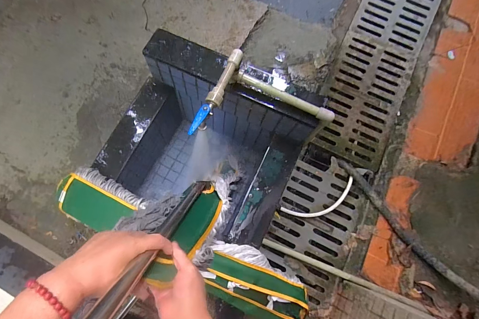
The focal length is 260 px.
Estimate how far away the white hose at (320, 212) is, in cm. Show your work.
Endpoints: (280, 210), (353, 178)
True size: about 36.0 cm
Size in pixels = sqrt((353 - 280)^2 + (210 - 178)^2) = 80 px
Distance from the camera = focal length * true size / size in pixels = 260 * 36.0 / 80 = 117.0 cm
